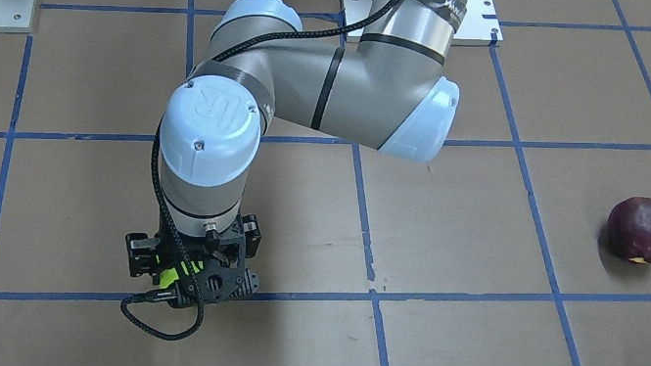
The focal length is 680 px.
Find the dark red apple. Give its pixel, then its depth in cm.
(642, 232), 85.9 cm
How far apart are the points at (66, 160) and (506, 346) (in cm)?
62.4
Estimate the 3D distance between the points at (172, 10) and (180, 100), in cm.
62.2
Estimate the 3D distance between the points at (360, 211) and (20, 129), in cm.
49.0
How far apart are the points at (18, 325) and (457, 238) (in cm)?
57.5
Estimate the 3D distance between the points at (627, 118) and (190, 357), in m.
0.749
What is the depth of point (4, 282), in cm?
85.1
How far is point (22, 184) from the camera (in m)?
0.922
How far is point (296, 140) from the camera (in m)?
0.981
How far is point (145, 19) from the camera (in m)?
1.083
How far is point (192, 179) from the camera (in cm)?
53.4
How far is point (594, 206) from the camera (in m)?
0.944
